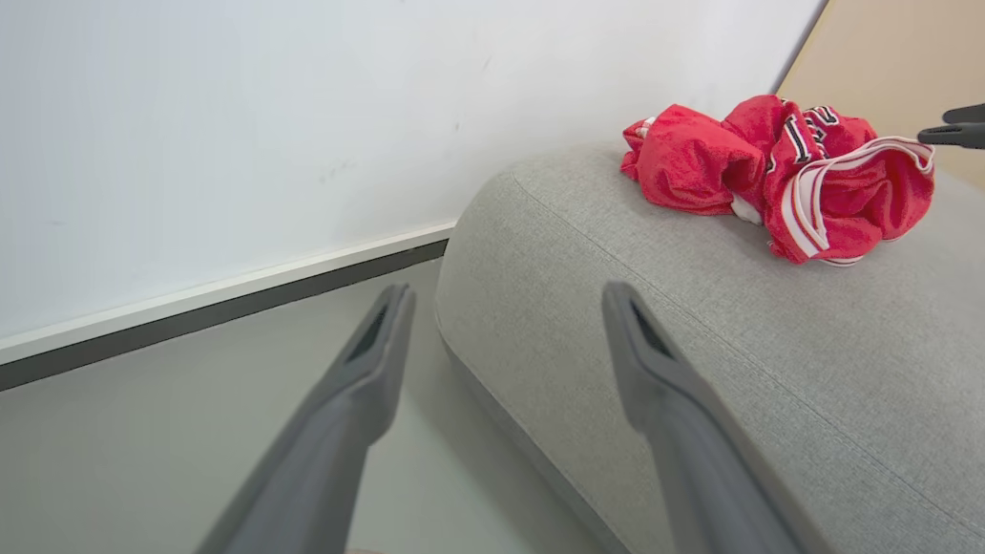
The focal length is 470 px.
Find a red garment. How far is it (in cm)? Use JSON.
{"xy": [790, 166], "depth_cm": 38.9}
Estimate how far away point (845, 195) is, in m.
0.38
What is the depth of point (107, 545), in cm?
40.9
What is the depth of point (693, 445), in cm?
7.0
